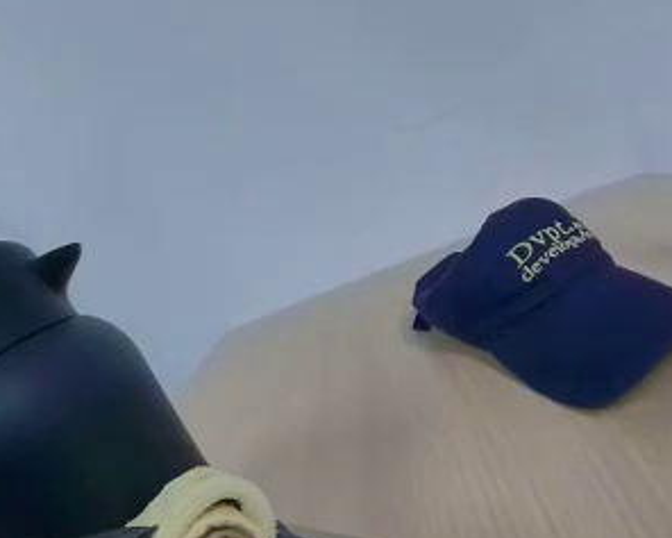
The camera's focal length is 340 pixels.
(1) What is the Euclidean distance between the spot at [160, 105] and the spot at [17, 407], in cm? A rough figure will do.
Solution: 81 cm
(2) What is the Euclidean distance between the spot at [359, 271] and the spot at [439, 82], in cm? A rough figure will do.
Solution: 42 cm
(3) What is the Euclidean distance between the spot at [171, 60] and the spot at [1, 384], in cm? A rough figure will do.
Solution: 84 cm
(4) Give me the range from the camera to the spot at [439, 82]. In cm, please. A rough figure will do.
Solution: 72 cm
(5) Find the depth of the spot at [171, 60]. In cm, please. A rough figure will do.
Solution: 69 cm
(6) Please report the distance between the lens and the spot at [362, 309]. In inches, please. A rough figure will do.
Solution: 22 in
